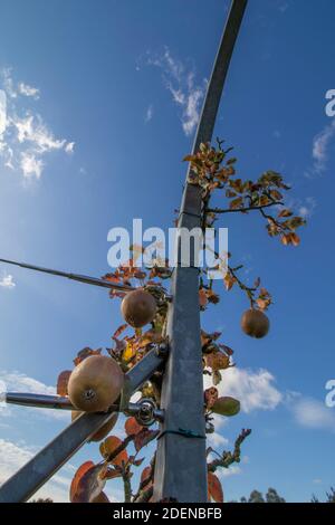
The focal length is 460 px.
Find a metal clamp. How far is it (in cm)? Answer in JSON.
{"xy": [145, 412], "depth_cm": 64.2}
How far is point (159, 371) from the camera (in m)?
0.729
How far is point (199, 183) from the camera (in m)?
0.974
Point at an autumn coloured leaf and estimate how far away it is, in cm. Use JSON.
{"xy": [88, 484], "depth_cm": 67.0}
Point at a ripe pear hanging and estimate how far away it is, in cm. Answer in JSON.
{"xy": [95, 383], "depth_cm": 60.6}
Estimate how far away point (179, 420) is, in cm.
63.6
